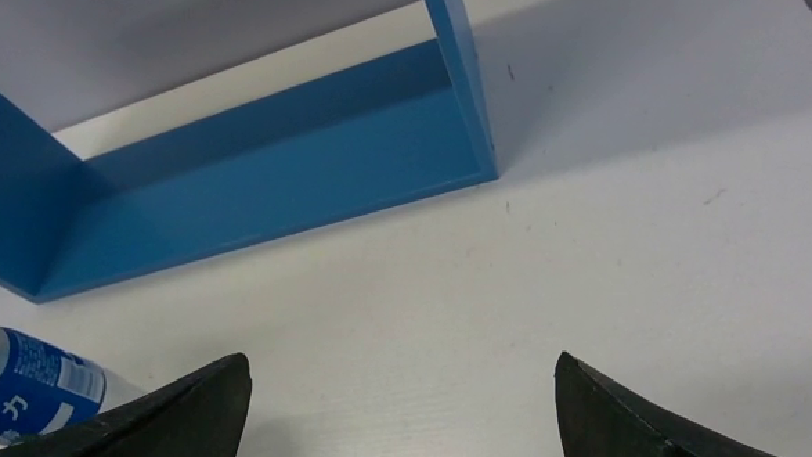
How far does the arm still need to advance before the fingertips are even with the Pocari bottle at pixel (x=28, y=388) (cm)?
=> 7.8
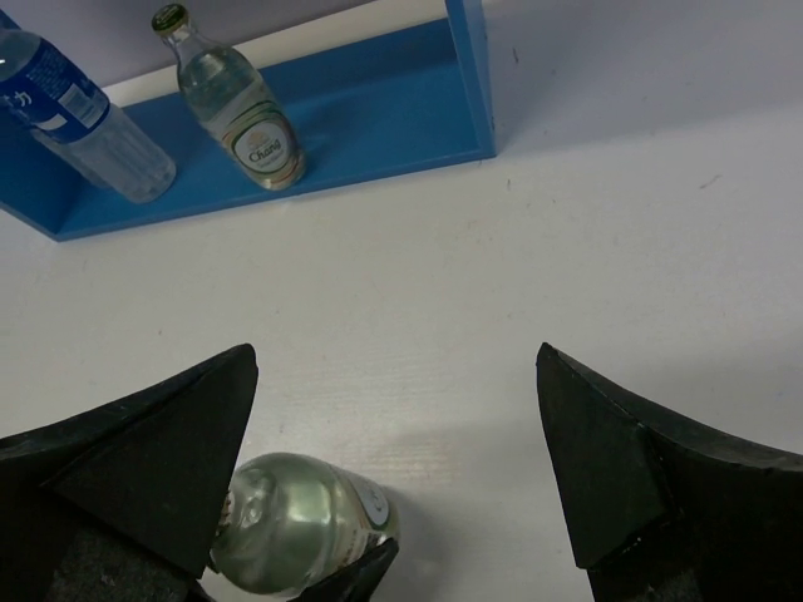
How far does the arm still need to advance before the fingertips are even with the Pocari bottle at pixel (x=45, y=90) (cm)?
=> 31.1
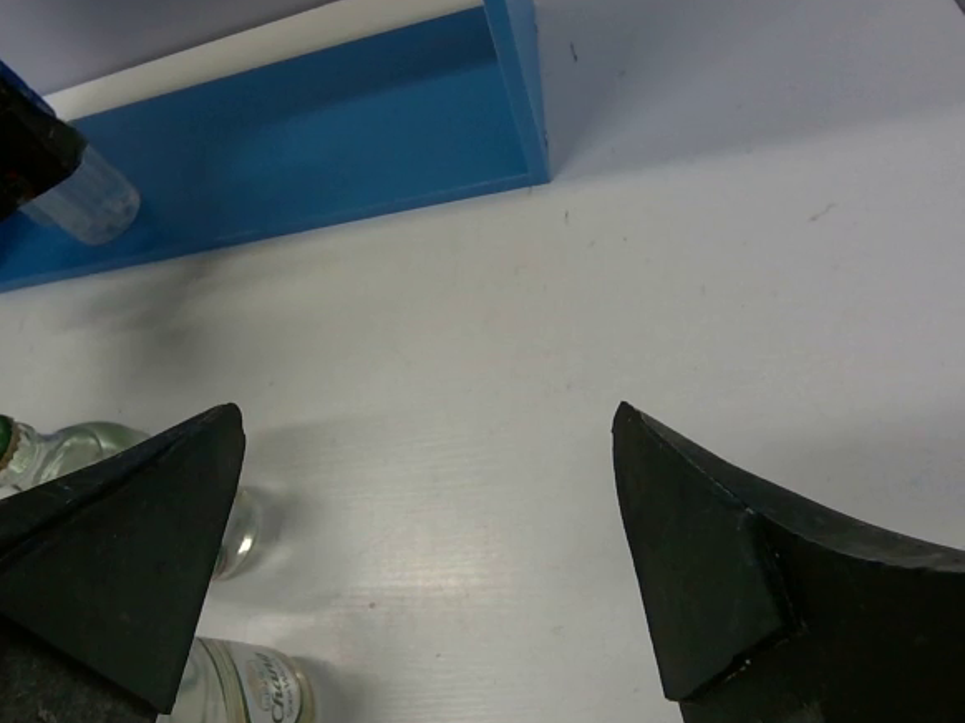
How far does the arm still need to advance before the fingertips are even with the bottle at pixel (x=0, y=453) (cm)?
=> 4.6
